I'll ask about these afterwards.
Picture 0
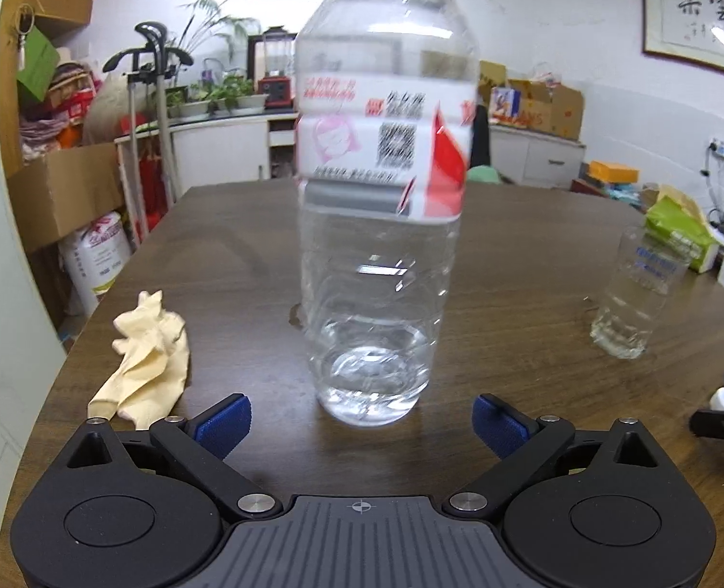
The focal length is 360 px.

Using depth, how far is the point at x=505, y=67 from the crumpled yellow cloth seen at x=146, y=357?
99.0 inches.
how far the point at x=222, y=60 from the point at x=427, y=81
81.0 inches.
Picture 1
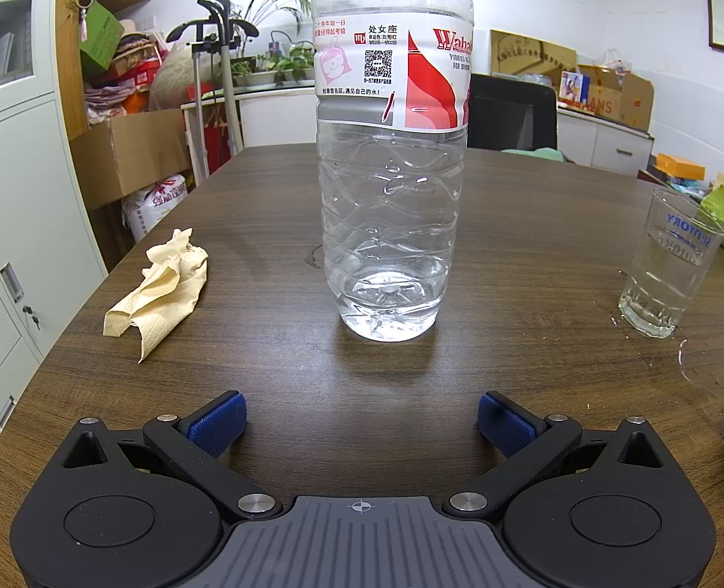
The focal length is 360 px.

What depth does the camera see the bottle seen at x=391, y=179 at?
5.4 inches.
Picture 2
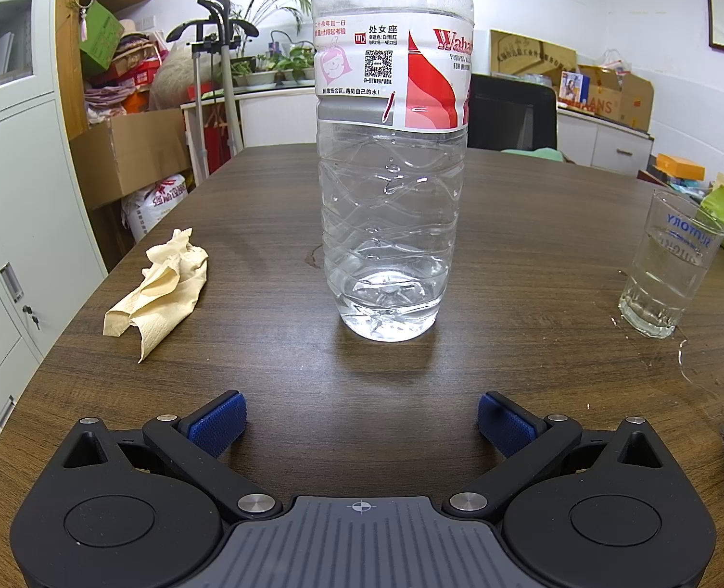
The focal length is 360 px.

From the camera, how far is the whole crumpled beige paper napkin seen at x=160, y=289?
7.7 inches.
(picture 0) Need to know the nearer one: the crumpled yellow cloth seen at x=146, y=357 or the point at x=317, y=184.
The point at x=317, y=184.
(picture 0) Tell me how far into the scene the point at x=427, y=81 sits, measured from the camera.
3.5 inches.
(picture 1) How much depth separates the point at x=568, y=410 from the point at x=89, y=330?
1.8 inches.
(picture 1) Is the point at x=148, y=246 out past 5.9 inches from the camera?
Yep.
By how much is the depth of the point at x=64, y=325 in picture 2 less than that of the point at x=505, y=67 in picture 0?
41.0 inches.
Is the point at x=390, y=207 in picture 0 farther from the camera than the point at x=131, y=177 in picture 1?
Nope.
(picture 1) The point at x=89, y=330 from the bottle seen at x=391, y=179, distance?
8.7 inches.
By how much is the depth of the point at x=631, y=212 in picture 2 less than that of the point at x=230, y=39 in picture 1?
25.9 inches.
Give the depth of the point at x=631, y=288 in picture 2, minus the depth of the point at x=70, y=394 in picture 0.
1.1 inches.
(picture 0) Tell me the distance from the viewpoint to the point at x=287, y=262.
12.8 inches.
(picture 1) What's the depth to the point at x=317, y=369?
6.9 inches.
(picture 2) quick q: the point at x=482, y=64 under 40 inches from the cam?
Nope.
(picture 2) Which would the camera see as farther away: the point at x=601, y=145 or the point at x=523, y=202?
The point at x=601, y=145.
